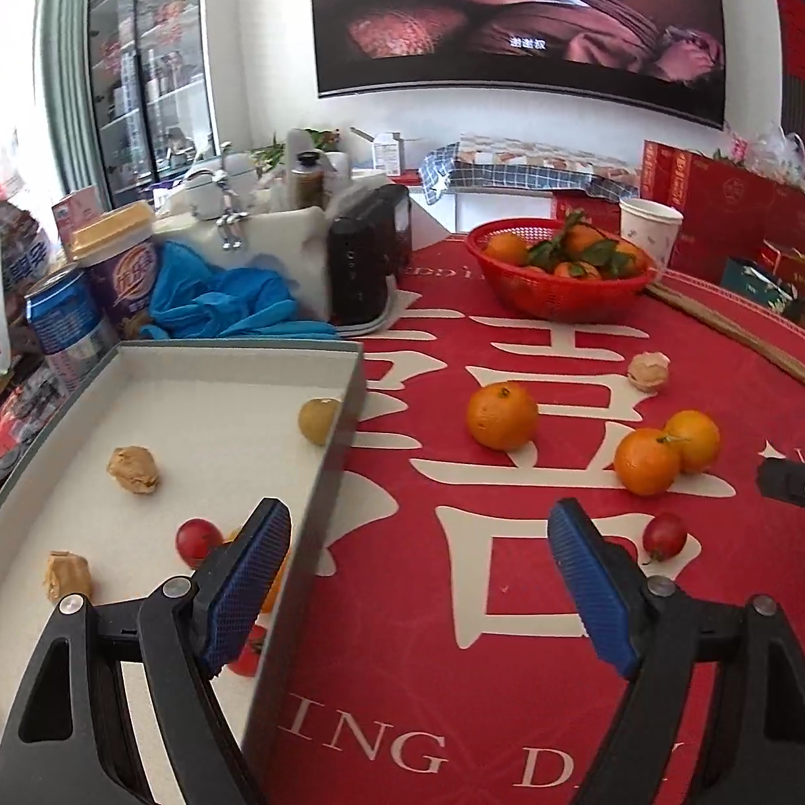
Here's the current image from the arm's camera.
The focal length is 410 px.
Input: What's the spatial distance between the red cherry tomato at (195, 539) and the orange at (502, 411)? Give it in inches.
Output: A string stretched from the red cherry tomato at (195, 539) to the orange at (502, 411) would measure 6 in.
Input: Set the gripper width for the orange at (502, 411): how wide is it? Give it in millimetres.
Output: To fit around the orange at (502, 411), the fingers should spread 36 mm.
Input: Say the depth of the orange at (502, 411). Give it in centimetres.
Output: In camera coordinates, the orange at (502, 411) has a depth of 20 cm.
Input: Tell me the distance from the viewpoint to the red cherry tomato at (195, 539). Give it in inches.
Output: Relative to the camera, the red cherry tomato at (195, 539) sits at a depth of 6 in.
